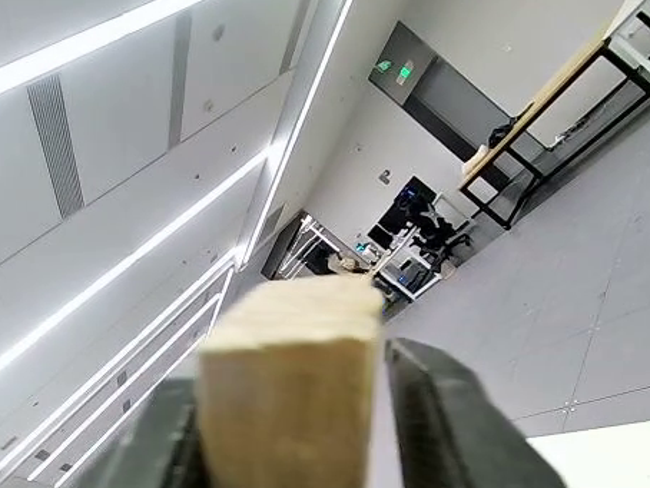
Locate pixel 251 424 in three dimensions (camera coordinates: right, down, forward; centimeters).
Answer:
(-1.1, 2.7, 6.2)

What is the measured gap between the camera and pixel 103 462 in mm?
62

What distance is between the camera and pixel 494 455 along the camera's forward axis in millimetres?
59

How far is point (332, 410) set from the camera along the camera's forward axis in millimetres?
61

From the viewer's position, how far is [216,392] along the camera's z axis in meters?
0.062

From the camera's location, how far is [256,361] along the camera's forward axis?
6.1 centimetres

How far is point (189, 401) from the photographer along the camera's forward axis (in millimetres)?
69

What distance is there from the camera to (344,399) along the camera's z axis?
6.0cm

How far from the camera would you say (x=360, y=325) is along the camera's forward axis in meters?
0.067

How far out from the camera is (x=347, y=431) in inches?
2.40
